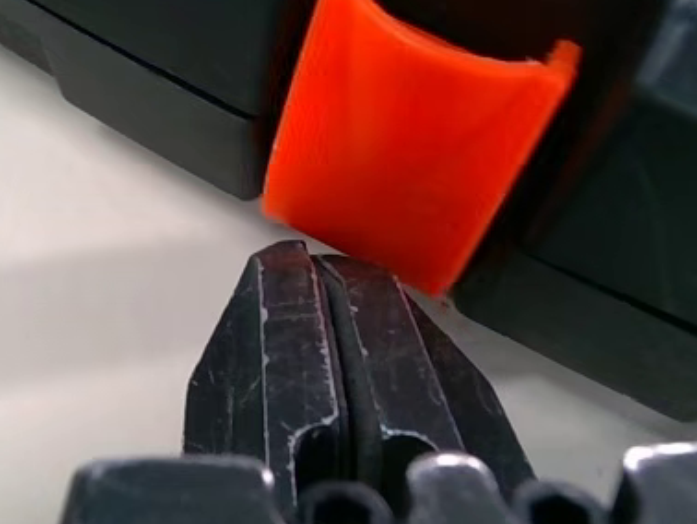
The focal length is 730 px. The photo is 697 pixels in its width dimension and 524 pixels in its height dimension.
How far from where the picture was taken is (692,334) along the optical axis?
0.280 ft

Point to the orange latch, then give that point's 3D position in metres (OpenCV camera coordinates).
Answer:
[412, 146], at (0.007, -0.013, 0.080)

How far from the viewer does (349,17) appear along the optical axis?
7.2 centimetres

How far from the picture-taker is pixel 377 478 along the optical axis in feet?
0.21

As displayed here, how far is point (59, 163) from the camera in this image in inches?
4.81

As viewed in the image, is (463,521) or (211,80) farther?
(211,80)

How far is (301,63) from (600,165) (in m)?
0.03

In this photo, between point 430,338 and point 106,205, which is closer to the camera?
point 430,338

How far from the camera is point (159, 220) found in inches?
4.74

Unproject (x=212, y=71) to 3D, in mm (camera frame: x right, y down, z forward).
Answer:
(-17, -24, 88)

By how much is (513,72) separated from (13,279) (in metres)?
0.08

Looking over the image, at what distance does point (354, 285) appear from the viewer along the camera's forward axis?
3.06 inches

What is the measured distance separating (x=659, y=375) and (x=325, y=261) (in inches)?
1.79

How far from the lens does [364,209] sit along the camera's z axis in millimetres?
90

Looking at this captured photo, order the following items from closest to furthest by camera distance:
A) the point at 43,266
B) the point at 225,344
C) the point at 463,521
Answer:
the point at 463,521
the point at 225,344
the point at 43,266

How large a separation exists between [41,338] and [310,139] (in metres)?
0.06

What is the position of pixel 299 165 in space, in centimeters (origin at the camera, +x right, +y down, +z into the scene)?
(-0.6, -1.2, 9.1)

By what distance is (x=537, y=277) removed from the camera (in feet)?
0.29
